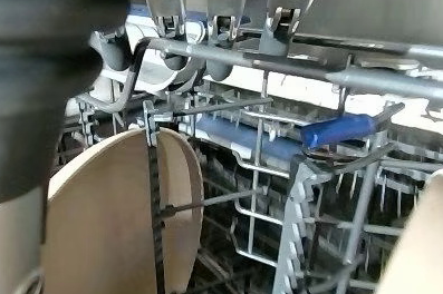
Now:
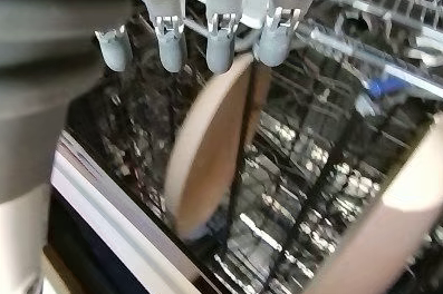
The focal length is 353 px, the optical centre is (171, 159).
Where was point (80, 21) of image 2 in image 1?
on the gripper
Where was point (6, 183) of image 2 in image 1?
on the gripper
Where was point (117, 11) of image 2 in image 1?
on the gripper
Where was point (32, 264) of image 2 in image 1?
on the gripper
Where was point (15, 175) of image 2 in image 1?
on the gripper
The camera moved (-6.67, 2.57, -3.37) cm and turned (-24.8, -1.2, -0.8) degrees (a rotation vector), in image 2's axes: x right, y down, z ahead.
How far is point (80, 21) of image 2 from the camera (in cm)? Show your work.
Match in image 1: it moves with the camera, so can't triangulate
Depth by eye ≈ 5.5 cm
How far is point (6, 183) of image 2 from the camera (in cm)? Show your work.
Match in image 1: it moves with the camera, so can't triangulate
Depth by eye ≈ 6.2 cm
